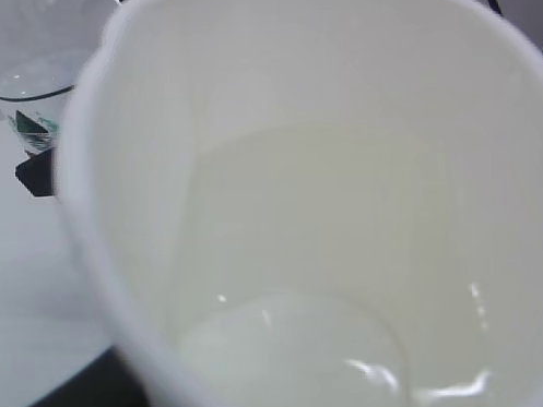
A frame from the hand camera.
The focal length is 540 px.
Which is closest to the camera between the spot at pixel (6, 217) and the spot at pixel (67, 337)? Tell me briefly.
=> Looks like the spot at pixel (67, 337).
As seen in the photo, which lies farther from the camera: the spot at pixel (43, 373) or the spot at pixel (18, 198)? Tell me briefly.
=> The farther one is the spot at pixel (18, 198).
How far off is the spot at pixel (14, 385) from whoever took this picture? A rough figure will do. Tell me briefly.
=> Approximately 36 cm.
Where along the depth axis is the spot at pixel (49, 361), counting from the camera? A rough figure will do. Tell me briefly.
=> Maybe 37 cm.
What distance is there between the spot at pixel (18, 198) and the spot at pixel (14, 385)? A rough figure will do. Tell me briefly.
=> About 22 cm, straight-line.
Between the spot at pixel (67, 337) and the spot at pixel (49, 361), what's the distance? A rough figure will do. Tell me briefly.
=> 2 cm
